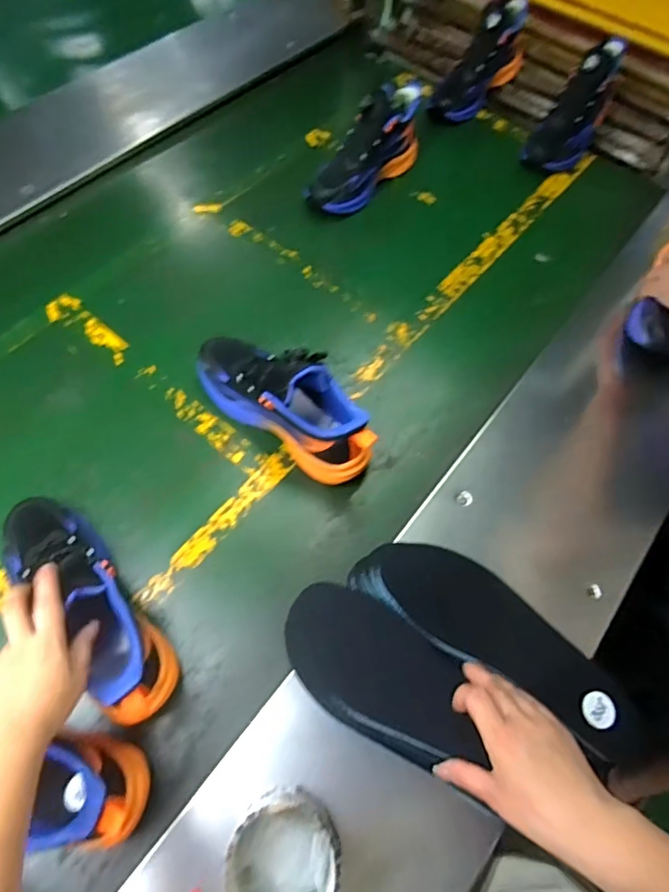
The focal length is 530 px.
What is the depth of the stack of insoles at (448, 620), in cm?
45.4
